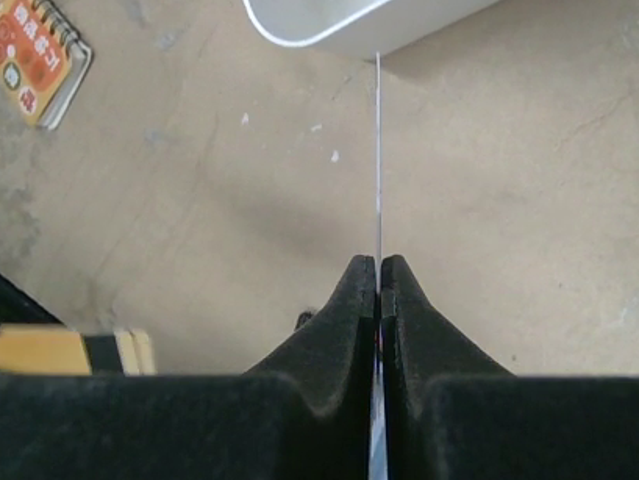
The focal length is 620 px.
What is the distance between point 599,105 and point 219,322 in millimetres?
287

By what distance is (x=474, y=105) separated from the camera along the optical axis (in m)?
0.329

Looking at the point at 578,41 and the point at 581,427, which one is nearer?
the point at 581,427

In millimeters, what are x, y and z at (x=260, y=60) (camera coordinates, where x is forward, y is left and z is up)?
(395, 38, 116)

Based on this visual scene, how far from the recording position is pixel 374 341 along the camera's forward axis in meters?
0.095

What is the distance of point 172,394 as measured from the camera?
36mm

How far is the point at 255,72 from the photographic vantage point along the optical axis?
0.399m

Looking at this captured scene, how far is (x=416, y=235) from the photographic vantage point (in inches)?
14.08

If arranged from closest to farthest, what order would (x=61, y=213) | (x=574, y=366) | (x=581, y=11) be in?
(x=581, y=11), (x=574, y=366), (x=61, y=213)

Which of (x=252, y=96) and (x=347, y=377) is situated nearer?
(x=347, y=377)

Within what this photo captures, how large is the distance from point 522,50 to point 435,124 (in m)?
0.062

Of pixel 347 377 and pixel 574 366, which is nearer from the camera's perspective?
pixel 347 377

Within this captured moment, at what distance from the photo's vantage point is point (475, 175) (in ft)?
1.097

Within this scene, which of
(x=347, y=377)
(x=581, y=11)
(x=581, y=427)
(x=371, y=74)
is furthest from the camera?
(x=371, y=74)

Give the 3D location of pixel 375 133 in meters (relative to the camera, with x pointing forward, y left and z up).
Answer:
(0.362, -0.034, 0.063)

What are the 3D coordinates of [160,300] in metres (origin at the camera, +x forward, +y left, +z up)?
(0.470, 0.116, -0.044)

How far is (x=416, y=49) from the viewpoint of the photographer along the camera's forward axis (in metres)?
0.341

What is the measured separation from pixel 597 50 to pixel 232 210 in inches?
9.86

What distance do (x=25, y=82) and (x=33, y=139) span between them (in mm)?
47

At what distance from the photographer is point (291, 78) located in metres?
0.386

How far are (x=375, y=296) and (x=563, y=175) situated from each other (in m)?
0.231

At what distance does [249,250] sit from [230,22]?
0.152 metres

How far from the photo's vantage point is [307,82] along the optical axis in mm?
380
